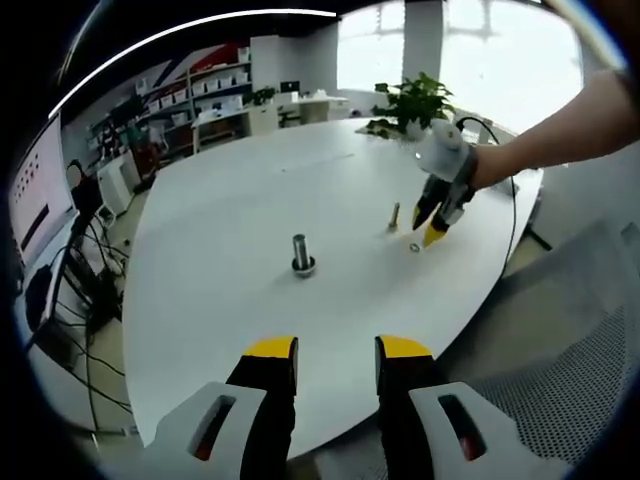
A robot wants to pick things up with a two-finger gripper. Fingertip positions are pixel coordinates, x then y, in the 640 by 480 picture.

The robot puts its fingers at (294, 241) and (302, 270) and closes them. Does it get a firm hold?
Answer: Yes

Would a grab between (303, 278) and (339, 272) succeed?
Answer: No

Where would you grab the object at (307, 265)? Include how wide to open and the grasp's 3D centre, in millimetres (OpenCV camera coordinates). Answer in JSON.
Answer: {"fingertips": [[288, 257], [315, 253]], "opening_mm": 39, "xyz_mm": [-45, 16, 299]}

